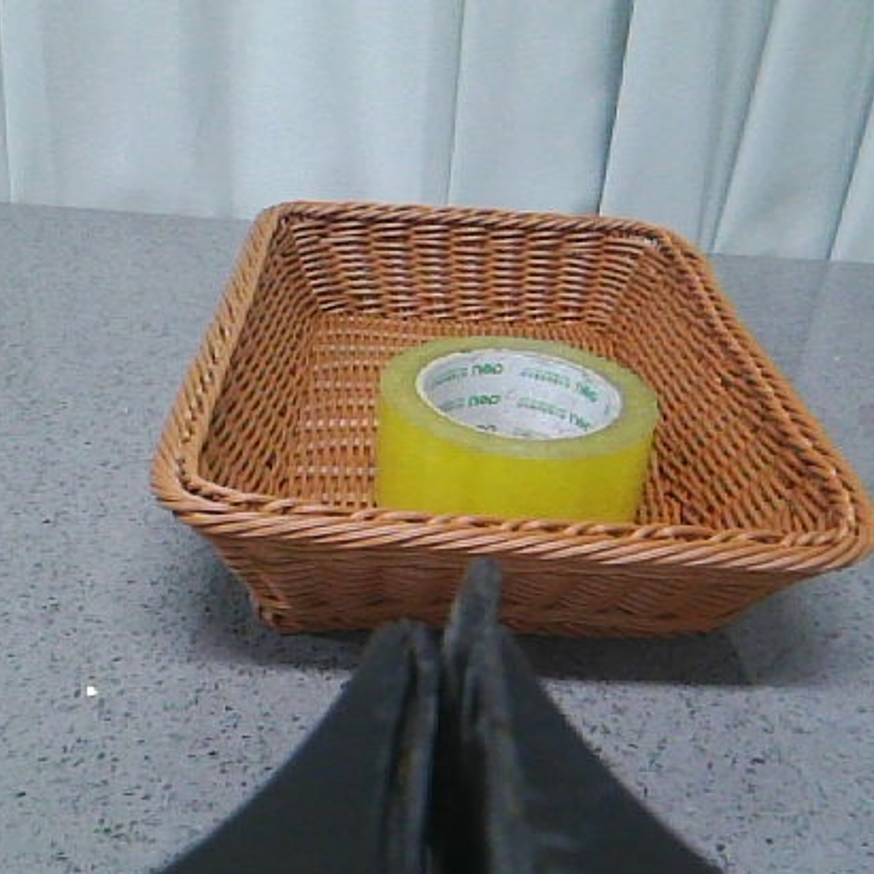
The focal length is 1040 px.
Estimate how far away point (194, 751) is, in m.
0.321
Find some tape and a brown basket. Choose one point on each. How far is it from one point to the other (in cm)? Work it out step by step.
Tape: pixel (462, 451), depth ≈ 37.0 cm
Brown basket: pixel (755, 509), depth ≈ 40.6 cm
Difference across the image ≈ 11.6 cm
Depth difference = 40.6 − 37.0 = 3.6 cm
Total distance = √(difference across the image² + depth difference²) = √(11.6² + 3.6²) = 12.1 cm
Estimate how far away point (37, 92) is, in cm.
72.7
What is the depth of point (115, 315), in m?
0.607
